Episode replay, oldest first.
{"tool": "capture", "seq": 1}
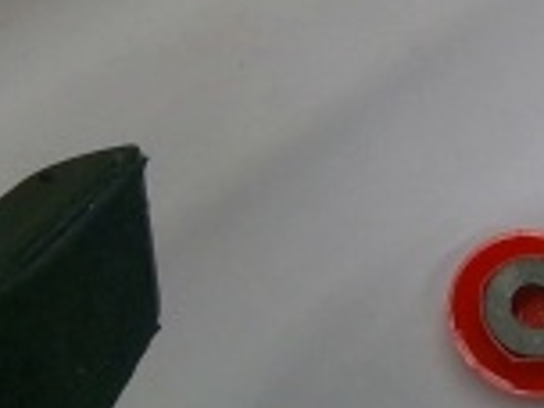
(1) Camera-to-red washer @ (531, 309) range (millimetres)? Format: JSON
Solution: {"estimate_mm": 132}
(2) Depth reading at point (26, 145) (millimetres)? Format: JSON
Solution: {"estimate_mm": 168}
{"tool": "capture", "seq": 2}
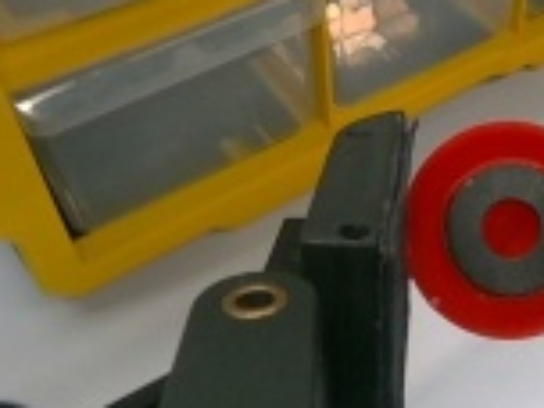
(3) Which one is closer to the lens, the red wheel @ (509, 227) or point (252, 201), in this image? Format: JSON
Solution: {"estimate": "red wheel @ (509, 227)"}
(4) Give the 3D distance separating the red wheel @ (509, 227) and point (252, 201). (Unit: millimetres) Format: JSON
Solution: {"estimate_mm": 263}
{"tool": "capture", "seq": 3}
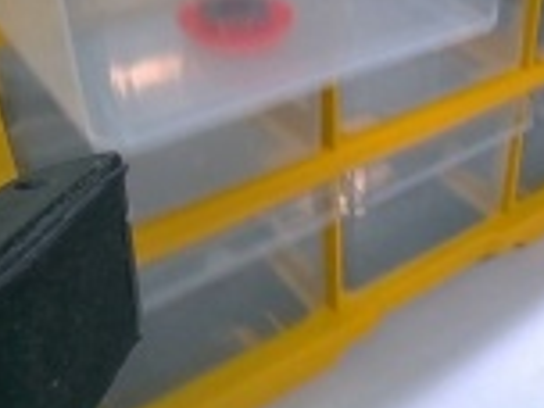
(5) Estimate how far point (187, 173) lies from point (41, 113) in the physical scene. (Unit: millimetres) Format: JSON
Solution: {"estimate_mm": 66}
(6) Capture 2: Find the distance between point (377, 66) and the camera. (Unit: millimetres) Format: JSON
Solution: {"estimate_mm": 360}
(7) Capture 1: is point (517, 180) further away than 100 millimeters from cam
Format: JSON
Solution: {"estimate": true}
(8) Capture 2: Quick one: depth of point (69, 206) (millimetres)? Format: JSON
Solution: {"estimate_mm": 321}
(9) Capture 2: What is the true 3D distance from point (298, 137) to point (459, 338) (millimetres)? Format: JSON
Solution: {"estimate_mm": 115}
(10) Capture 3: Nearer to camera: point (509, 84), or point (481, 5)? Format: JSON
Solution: {"estimate": "point (481, 5)"}
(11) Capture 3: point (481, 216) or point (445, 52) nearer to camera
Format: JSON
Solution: {"estimate": "point (445, 52)"}
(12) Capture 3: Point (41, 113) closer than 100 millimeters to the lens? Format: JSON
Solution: {"estimate": false}
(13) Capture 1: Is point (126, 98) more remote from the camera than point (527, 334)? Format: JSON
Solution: {"estimate": true}
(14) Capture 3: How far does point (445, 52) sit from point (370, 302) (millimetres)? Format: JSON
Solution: {"estimate_mm": 130}
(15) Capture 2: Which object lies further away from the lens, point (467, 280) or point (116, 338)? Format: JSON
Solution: {"estimate": "point (116, 338)"}
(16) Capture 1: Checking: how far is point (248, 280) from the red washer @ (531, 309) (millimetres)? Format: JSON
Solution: {"estimate_mm": 51}
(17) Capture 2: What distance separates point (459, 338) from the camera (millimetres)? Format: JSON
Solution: {"estimate_mm": 310}
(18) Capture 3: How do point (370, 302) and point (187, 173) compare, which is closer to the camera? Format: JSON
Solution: {"estimate": "point (187, 173)"}
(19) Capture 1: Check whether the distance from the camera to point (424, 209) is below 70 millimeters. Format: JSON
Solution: {"estimate": false}
